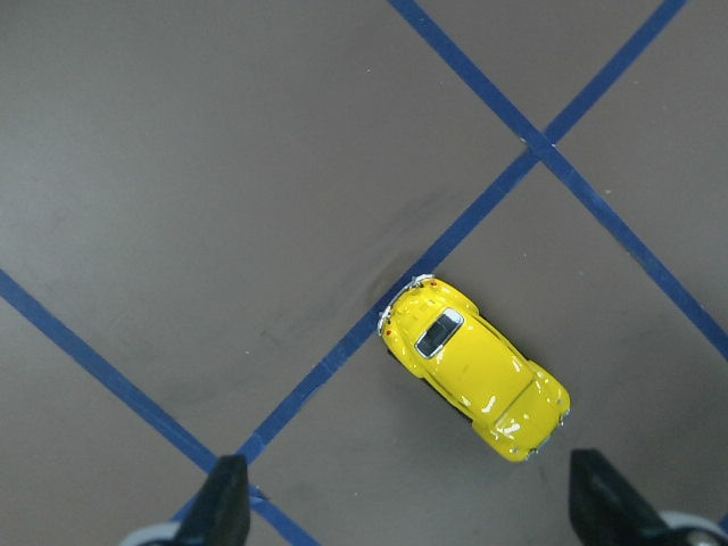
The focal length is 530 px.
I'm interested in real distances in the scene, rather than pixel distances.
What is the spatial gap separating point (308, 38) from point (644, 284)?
220 mm

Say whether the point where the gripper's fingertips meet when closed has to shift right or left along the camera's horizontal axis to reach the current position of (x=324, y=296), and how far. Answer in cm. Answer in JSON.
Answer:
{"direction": "left", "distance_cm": 3.5}

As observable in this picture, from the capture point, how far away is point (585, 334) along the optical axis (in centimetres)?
28.6

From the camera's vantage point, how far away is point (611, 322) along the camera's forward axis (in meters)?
0.287

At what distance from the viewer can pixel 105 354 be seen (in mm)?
264

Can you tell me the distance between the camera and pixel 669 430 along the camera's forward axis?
296mm

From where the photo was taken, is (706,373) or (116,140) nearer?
(116,140)

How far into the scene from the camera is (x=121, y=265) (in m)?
0.262

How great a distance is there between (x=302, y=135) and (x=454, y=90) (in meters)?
0.082

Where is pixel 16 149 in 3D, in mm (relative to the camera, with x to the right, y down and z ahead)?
(-171, -58, 253)

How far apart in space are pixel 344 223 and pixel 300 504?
151 mm

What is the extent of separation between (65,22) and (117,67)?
1.25 inches

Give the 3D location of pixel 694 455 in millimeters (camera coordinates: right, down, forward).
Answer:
(185, 106, 298)

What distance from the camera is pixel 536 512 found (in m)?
0.293

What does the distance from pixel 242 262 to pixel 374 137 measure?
0.092 meters

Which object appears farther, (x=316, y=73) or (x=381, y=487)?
(x=381, y=487)

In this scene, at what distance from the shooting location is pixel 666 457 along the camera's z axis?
29.7 cm

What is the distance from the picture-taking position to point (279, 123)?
0.864 feet

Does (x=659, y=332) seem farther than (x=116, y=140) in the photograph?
Yes

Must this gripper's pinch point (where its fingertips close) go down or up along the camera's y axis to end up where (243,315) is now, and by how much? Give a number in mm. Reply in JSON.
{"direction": "up", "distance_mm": 36}

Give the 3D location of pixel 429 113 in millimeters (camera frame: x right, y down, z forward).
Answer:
(30, -80, 269)

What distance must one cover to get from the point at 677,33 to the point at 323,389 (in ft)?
0.873

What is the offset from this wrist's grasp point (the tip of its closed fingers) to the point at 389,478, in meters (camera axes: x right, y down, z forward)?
(-0.001, 0.053, 0.124)

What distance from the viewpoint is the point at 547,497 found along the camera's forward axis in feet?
0.960

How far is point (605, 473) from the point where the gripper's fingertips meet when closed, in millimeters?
57
